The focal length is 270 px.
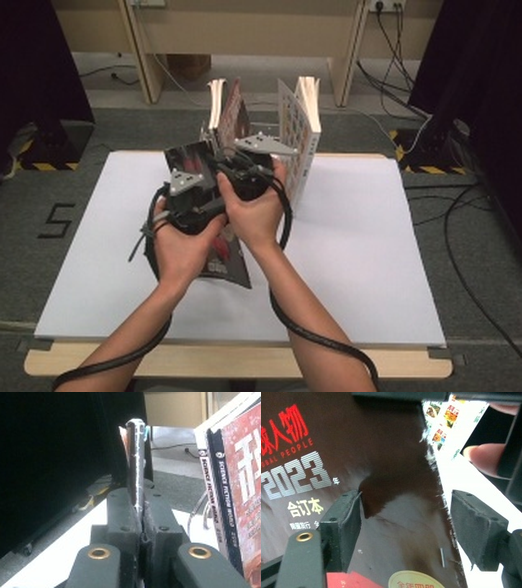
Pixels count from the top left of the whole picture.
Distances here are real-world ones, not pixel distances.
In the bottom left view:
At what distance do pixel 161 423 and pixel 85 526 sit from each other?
144.7 centimetres

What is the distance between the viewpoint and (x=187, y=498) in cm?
166.2

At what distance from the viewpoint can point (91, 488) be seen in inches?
68.33

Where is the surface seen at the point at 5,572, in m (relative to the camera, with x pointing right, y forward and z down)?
(-0.649, 1.328, 0.430)

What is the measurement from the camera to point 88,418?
1544 millimetres

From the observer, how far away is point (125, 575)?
0.080 m

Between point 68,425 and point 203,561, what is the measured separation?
147.5cm

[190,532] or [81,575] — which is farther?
[190,532]

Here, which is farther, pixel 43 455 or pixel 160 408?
pixel 160 408

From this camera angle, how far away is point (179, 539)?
0.079m

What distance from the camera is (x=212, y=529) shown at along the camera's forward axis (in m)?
0.468

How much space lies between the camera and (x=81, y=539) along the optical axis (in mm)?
498

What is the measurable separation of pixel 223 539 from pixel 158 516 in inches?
4.53

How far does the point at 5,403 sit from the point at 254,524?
122.6cm

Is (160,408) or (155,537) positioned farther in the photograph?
(160,408)

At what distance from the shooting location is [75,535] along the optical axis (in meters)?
0.510

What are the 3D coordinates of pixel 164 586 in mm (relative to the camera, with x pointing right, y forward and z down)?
(10, 82, 29)
